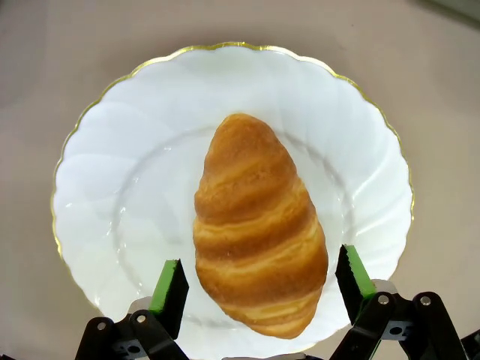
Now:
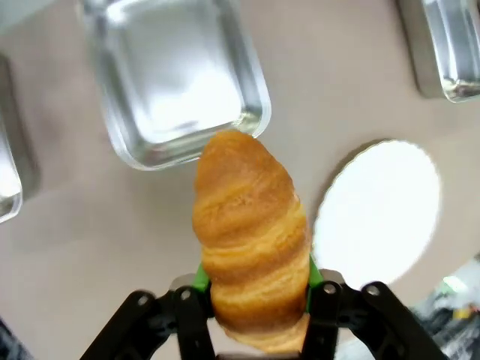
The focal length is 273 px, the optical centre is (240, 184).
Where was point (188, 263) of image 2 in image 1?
out of view
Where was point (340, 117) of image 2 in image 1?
out of view
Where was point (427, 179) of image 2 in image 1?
[370, 197]
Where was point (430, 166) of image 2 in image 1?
[388, 167]
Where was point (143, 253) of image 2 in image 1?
out of view
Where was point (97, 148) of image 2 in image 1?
out of view
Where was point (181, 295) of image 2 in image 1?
on the gripper
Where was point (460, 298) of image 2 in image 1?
out of view
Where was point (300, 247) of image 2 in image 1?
on the gripper
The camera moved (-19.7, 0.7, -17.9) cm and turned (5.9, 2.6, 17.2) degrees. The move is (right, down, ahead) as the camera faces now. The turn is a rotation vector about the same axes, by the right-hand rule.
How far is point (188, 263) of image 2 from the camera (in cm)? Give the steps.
Match in image 1: out of view, so can't triangulate
Estimated depth ~ 30.0 cm
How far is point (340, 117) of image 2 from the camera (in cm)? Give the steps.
Match in image 1: out of view, so can't triangulate
Estimated depth ~ 28.7 cm
